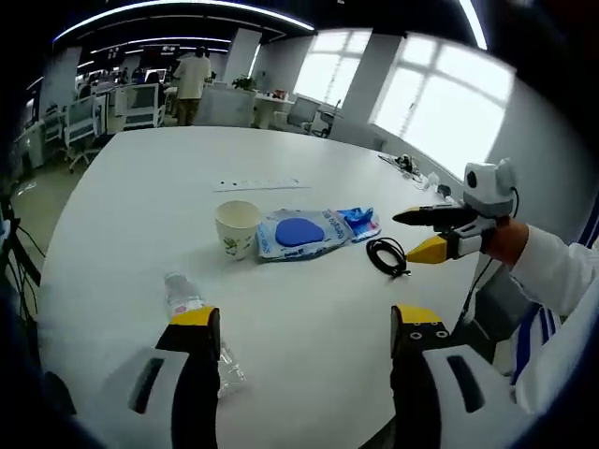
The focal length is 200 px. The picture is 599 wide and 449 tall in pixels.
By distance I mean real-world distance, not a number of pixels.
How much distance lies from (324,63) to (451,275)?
4.290 metres

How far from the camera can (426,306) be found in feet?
1.175

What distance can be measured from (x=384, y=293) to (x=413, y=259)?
0.205 m

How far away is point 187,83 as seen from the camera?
165.2 centimetres

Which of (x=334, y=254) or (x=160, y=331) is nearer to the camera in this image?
(x=160, y=331)

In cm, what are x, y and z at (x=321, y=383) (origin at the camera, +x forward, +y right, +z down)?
(19.6, 2.1, 21.4)

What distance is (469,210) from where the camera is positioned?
0.692 feet

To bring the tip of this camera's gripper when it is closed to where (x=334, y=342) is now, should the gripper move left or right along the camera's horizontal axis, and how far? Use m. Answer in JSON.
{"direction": "right", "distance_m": 0.046}

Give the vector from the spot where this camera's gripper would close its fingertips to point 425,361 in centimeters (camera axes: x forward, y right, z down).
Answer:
(-7.2, 5.0, 0.4)

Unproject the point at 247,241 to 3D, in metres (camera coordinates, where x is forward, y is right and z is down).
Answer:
(0.294, -0.089, 0.030)

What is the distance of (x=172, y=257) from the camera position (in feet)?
0.885

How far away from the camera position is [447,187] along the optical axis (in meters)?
1.337

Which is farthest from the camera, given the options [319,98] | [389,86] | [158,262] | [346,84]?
[319,98]

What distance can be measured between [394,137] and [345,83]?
1478 millimetres

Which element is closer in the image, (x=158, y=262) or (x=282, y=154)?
(x=158, y=262)

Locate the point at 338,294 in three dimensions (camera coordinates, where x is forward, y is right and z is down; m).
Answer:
(0.328, 0.058, 0.126)

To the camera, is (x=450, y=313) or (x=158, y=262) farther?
(x=450, y=313)

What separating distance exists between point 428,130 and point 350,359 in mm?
2643

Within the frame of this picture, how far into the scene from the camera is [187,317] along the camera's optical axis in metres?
0.081

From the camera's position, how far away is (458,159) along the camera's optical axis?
1709mm

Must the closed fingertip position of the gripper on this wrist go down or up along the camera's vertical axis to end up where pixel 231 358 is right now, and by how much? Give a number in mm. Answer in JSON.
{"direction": "down", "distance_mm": 120}

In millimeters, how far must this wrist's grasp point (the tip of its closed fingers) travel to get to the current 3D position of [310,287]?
207

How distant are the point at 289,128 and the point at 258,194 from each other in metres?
2.823

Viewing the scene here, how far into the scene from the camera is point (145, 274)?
22.5 centimetres

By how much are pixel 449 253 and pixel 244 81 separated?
3.792 metres

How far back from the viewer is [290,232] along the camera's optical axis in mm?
398

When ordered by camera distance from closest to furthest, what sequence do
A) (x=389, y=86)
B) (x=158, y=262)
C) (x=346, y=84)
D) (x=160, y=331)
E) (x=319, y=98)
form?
1. (x=160, y=331)
2. (x=158, y=262)
3. (x=389, y=86)
4. (x=346, y=84)
5. (x=319, y=98)
